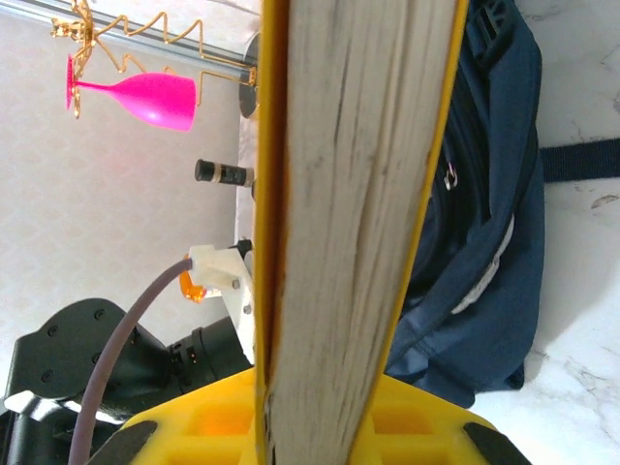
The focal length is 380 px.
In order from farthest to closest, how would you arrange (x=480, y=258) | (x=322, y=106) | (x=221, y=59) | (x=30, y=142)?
(x=221, y=59), (x=30, y=142), (x=480, y=258), (x=322, y=106)

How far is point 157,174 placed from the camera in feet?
2.64

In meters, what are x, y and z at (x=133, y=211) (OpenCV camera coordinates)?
(-0.363, -0.049, 0.781)

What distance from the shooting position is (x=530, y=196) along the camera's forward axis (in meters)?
0.24

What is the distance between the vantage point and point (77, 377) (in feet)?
0.66

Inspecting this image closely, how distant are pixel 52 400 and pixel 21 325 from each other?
0.62 meters

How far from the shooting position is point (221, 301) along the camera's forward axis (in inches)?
34.38

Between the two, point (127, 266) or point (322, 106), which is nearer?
point (322, 106)

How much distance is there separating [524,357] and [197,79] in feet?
2.72

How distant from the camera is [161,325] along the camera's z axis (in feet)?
2.66

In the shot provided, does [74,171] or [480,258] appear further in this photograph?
[74,171]

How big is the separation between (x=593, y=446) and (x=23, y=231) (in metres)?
0.84

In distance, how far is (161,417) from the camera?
6.8 cm

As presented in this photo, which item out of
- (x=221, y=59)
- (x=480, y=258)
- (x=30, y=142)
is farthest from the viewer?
(x=221, y=59)

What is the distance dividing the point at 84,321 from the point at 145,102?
43.2 centimetres

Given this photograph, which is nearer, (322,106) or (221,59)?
(322,106)

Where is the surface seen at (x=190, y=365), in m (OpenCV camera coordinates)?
(-0.083, 0.090, 0.263)

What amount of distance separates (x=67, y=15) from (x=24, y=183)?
0.32 metres

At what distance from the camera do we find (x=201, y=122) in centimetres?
84.9

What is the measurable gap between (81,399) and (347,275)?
21.1 centimetres

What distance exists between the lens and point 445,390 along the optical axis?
0.27 m

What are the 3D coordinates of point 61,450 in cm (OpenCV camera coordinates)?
(-16.1, 13.9, 24.5)

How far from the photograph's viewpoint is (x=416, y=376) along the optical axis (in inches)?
10.89
